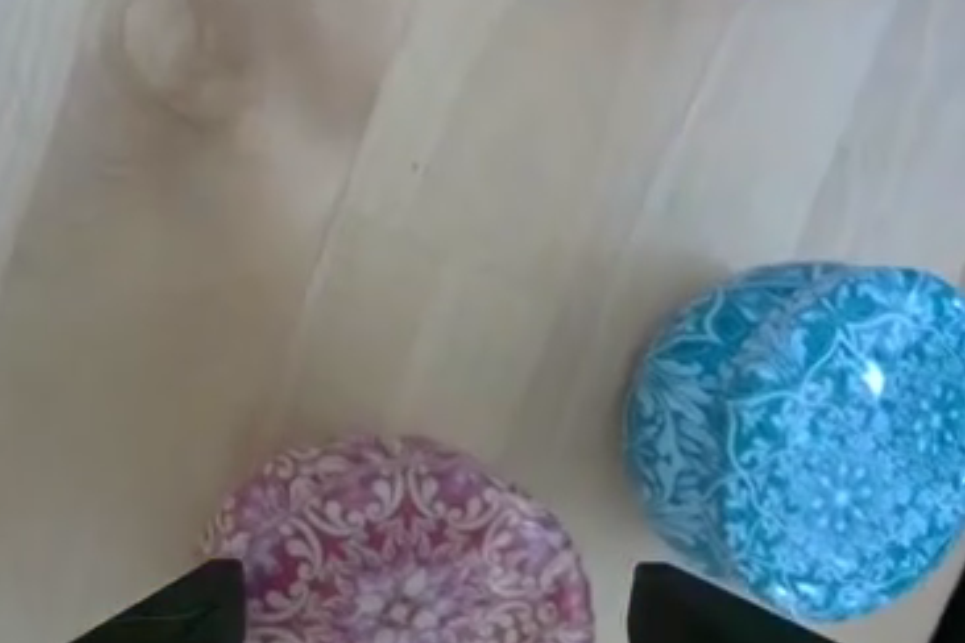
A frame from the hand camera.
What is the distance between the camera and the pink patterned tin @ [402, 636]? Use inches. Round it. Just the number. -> 5
